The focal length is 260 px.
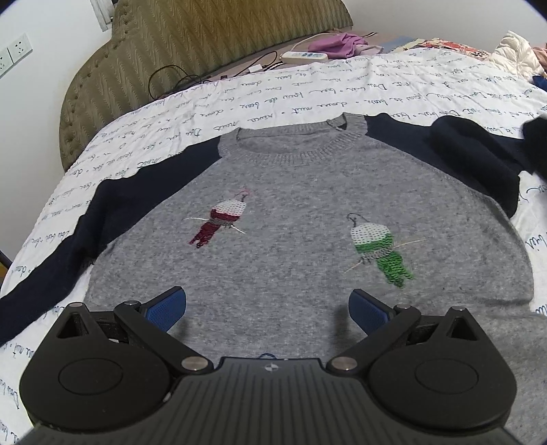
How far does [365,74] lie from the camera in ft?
1.501

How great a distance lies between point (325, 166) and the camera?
0.889 feet

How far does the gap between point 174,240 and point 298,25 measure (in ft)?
5.087

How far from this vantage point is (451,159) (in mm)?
225

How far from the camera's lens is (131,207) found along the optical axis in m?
0.291

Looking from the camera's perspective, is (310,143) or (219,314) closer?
(219,314)

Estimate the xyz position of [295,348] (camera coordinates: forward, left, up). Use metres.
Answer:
(0.152, -0.016, -0.077)

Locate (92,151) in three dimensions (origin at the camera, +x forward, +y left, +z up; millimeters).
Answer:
(516, 453, 199)

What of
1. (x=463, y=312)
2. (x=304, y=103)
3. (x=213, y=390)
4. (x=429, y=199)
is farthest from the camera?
(x=304, y=103)

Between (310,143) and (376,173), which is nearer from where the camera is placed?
(376,173)

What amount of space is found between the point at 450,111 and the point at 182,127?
19.11 inches

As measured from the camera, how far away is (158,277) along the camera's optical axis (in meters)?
0.213

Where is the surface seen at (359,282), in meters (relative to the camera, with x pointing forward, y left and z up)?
(0.173, -0.064, -0.038)

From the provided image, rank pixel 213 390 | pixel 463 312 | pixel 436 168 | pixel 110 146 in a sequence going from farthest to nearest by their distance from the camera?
pixel 110 146 > pixel 436 168 > pixel 463 312 > pixel 213 390

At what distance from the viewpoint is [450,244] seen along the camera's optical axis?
17.1cm

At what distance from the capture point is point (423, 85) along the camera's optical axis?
15.13 inches

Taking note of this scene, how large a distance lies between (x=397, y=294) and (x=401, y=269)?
2.2cm

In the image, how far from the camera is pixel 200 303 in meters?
0.187

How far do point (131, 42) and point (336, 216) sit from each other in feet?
3.219

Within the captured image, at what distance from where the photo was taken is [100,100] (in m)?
0.674

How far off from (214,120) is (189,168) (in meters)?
0.157

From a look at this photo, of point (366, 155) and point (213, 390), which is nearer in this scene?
point (213, 390)

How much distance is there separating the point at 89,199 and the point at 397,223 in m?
0.458
